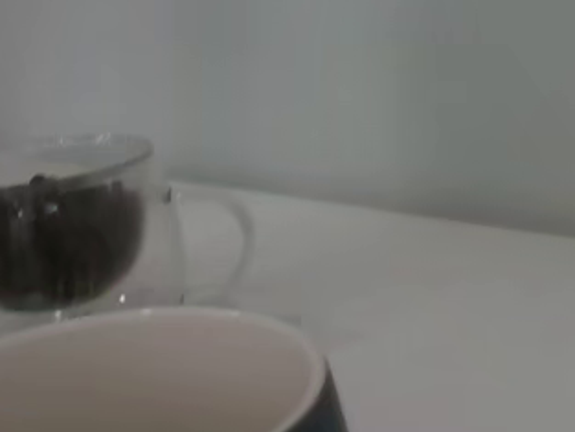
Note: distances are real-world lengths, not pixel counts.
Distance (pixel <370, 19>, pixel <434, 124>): 63 millimeters.
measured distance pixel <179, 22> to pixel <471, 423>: 327 millimeters.
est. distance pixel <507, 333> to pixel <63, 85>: 356 millimeters.
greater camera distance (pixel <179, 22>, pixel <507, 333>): Pixel <179, 22>.
